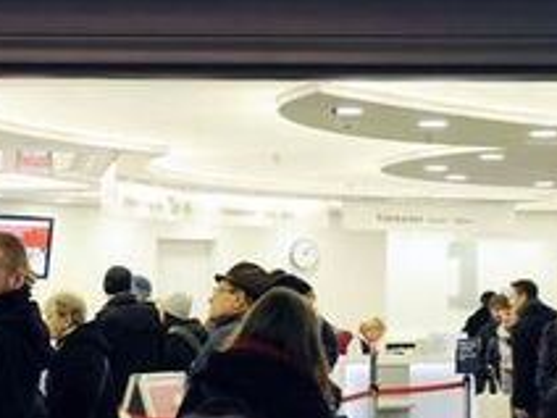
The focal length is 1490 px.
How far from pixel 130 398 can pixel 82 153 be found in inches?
209

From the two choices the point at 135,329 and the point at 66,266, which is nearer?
the point at 135,329

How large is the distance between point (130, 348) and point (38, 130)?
192 inches

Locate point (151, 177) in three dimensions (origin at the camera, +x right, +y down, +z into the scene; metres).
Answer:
(-1.50, -0.37, 17.51)

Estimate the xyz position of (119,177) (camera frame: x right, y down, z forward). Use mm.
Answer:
(-1780, -350, 16681)

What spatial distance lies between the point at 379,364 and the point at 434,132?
2.09m

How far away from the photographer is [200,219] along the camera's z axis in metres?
19.6

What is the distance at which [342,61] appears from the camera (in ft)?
10.7

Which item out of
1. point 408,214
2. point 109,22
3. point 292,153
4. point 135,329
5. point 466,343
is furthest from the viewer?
point 408,214

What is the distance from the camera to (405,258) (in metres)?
23.3

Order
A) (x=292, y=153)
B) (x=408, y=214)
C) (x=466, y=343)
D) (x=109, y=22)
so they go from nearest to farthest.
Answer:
(x=109, y=22)
(x=466, y=343)
(x=292, y=153)
(x=408, y=214)

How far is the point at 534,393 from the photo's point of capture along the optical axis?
10409 millimetres

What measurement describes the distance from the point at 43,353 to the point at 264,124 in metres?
9.46

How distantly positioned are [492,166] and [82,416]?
35.3ft

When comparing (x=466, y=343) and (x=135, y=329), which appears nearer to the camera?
(x=135, y=329)

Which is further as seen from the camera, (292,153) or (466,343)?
(292,153)

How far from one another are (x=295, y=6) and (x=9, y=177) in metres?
10.8

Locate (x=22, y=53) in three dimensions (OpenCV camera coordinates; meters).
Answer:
(-0.57, -0.34, 3.31)

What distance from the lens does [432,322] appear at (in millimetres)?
23381

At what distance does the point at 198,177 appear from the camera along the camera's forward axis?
1836 cm

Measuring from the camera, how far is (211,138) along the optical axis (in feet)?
47.7

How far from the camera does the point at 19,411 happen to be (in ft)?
12.7

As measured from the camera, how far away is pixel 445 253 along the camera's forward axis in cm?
2370
